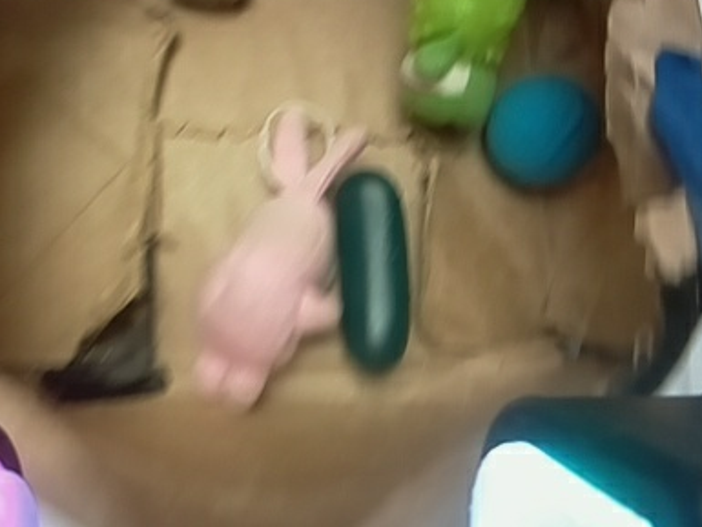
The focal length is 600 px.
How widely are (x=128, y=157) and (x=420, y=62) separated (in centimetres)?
11.5

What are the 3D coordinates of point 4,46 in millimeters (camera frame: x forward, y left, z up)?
(220, 139, 89)

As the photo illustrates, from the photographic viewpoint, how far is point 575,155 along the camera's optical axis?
23.1 cm

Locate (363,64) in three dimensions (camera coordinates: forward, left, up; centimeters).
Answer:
(25.0, -0.6, 8.2)

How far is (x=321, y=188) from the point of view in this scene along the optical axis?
21.4 centimetres

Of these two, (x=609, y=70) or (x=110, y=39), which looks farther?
(x=110, y=39)

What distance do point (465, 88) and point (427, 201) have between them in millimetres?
46

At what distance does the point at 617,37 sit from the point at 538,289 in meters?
0.115

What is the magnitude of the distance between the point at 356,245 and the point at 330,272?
0.044ft

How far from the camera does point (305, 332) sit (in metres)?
0.210

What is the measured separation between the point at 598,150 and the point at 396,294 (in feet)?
0.305

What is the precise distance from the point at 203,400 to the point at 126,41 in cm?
14.7

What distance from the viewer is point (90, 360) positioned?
0.721 feet

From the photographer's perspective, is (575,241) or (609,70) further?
(575,241)

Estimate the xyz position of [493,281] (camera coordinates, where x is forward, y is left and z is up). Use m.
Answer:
(0.248, -0.055, -0.007)

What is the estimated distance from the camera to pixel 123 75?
229 millimetres

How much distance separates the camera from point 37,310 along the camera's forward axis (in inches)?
8.55

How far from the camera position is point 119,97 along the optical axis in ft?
0.748

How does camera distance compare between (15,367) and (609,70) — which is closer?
(609,70)

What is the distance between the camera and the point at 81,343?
0.220 meters

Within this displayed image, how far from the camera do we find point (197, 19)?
239 millimetres
